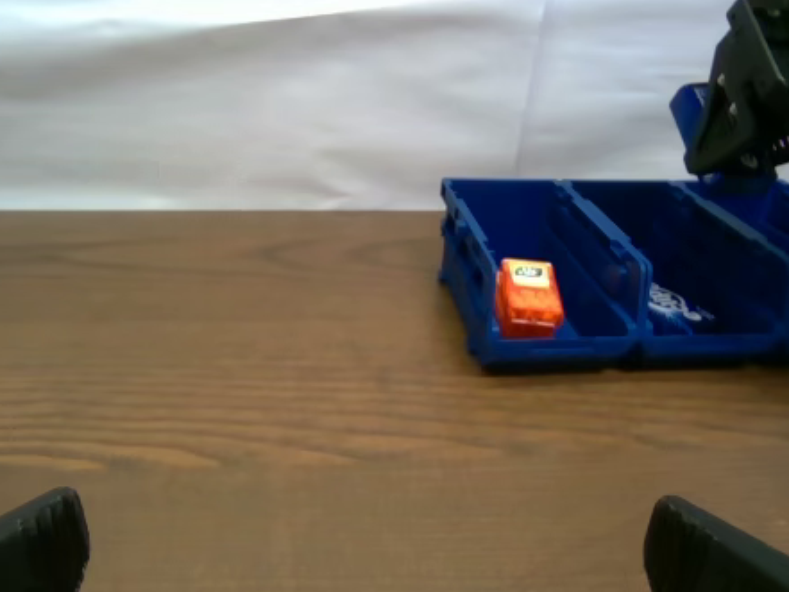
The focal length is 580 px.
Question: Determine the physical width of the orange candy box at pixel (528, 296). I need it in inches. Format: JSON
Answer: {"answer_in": 1.7}

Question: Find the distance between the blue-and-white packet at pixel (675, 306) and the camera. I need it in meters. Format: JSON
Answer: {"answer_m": 0.421}

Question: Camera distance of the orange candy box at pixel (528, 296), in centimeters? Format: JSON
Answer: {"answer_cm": 38.5}

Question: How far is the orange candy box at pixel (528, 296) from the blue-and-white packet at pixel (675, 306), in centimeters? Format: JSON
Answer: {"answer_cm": 12.4}

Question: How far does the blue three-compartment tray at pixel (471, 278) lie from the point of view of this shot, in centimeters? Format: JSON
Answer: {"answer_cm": 40.3}

